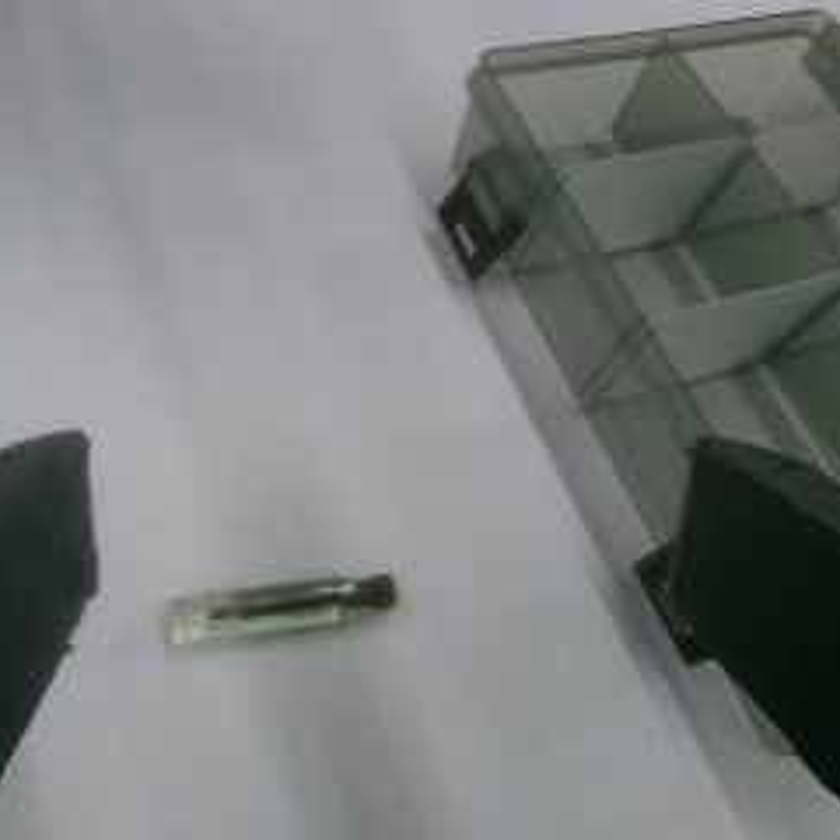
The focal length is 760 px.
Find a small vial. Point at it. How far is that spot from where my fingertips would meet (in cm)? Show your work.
Where the fingertips would meet: pixel (377, 464), depth: about 11.2 cm
Small vial: pixel (278, 614), depth: about 17.4 cm
Forward = object depth - fingertip depth = 17.4 - 11.2 = 6.2 cm
Right of the fingertips: about -1.8 cm
Down from the fingertips: about 3.8 cm
Total distance = sqrt(forward^2 + right^2 + down^2) = sqrt(6.2^2 + (-1.8)^2 + 3.8^2) = 7.5 cm
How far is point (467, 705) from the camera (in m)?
0.173
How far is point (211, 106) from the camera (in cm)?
25.3
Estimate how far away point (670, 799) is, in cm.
16.8
